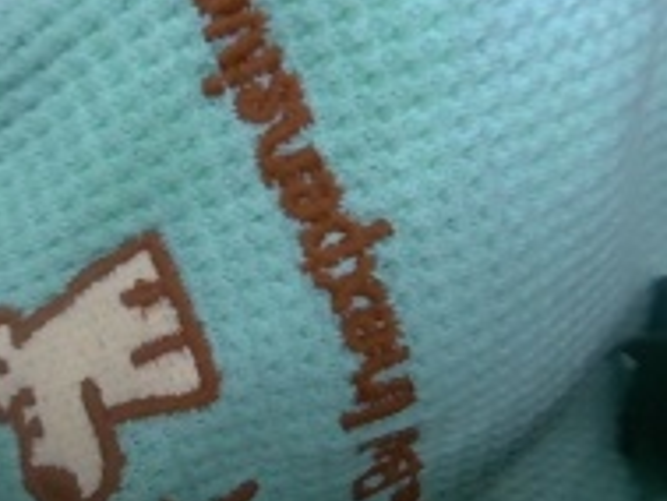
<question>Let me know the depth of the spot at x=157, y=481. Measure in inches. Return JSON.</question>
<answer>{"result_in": 3.1}</answer>
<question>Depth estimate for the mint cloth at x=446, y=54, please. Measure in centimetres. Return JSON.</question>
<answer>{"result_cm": 8.0}</answer>
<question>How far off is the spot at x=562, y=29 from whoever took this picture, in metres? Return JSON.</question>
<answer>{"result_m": 0.083}</answer>
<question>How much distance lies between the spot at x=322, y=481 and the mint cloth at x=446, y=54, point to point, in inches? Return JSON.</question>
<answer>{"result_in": 1.8}</answer>
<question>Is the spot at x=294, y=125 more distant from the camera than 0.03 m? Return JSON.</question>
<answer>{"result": true}</answer>
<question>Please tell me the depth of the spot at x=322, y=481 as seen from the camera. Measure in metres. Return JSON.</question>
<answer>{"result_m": 0.081}</answer>
